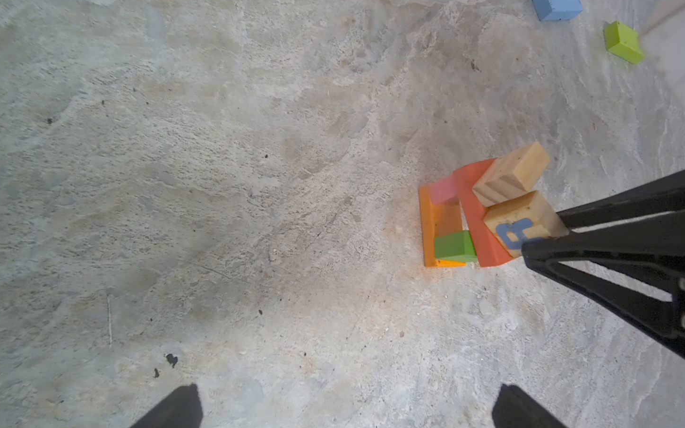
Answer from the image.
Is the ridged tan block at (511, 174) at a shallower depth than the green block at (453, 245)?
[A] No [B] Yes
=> B
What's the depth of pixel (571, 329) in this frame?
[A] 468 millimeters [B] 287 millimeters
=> B
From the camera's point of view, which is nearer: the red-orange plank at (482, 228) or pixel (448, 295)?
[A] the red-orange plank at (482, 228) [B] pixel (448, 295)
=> A
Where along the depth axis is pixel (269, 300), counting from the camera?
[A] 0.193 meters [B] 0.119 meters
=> A
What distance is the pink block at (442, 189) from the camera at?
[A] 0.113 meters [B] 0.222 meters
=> B
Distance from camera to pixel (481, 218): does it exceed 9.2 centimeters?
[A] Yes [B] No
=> A
